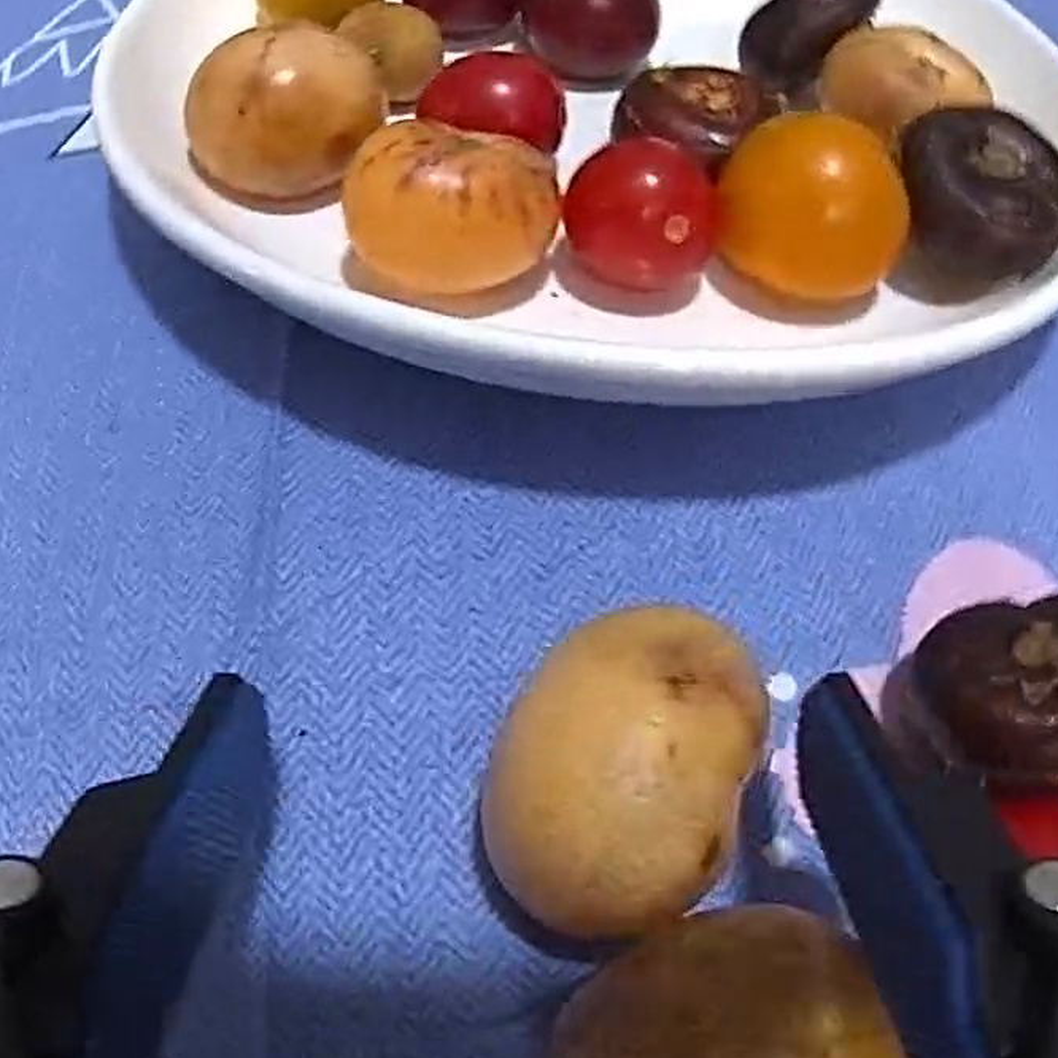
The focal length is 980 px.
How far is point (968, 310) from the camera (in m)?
0.19
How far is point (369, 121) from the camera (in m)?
0.20
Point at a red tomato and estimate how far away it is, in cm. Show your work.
Position in the image: (636, 207)
Endpoints: (563, 214), (715, 214)
Apparent size = 715 - 563 = 152 px
Actual size ≈ 2.9 cm
Distance = focal length · actual size / apparent size = 980 · 2.9 / 152 = 18.7 cm
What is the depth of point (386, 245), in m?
0.17
